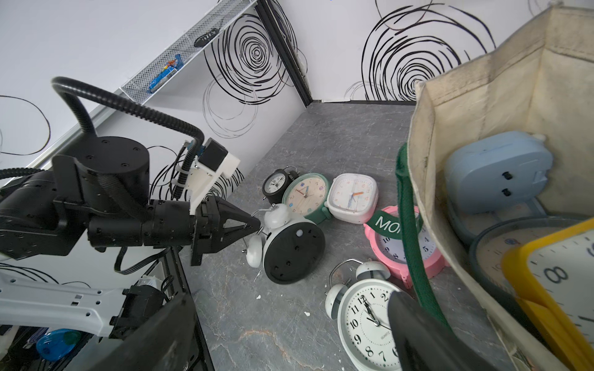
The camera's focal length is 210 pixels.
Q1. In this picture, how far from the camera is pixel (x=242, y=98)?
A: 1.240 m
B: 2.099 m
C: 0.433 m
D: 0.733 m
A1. D: 0.733 m

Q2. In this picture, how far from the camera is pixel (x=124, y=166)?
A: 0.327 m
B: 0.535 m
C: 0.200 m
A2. C: 0.200 m

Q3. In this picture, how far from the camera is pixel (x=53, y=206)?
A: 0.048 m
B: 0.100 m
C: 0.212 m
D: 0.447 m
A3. C: 0.212 m

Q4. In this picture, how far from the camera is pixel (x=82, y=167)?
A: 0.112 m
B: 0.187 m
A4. B: 0.187 m

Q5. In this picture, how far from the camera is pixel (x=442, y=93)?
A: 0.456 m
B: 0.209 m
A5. B: 0.209 m

